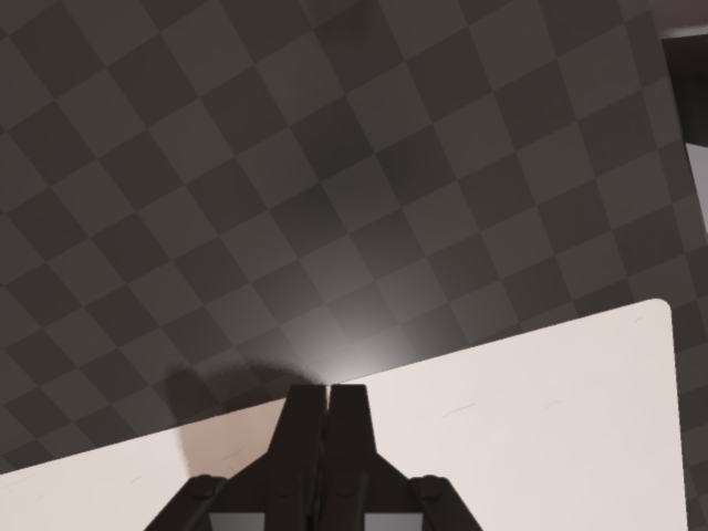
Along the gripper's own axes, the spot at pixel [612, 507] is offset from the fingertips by 15.0 cm right, 14.9 cm down and 9.0 cm forward.
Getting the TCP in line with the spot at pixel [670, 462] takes 17.4 cm right and 11.5 cm down.
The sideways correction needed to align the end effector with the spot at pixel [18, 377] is 16.2 cm left.
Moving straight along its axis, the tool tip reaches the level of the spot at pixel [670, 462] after 9.1 cm.
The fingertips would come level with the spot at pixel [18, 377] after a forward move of 9.1 cm.
